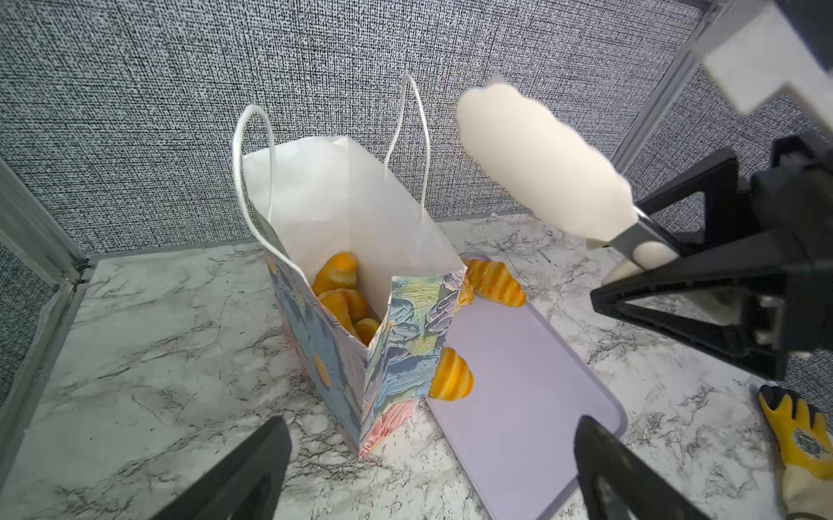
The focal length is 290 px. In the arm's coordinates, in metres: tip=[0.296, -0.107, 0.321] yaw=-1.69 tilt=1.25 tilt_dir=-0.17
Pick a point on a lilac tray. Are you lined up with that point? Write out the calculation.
Lilac tray: at (510, 428)
Going straight down, the gripper lands: below the picture
Error right in the picture: about 0.174 m
Error up in the picture: about 0.105 m
Picture right, in the arm's axes = (cos(yaw), sin(yaw)) = (cos(-1.69), sin(-1.69)) = (-0.119, -0.993)
Picture up, in the arm's axes = (-sin(yaw), cos(yaw)) = (0.993, -0.119)
Move = error right * picture right + error up * picture up = 0.174 * (-0.119, -0.993) + 0.105 * (0.993, -0.119) = (0.084, -0.185) m
Goal = tip + move = (0.296, -0.107) + (0.084, -0.185) = (0.380, -0.292) m
Distance to move = sqrt(0.084^2 + (-0.185)^2) = 0.203 m
Lined up (within 0.02 m)? 0.203 >= 0.02, so no
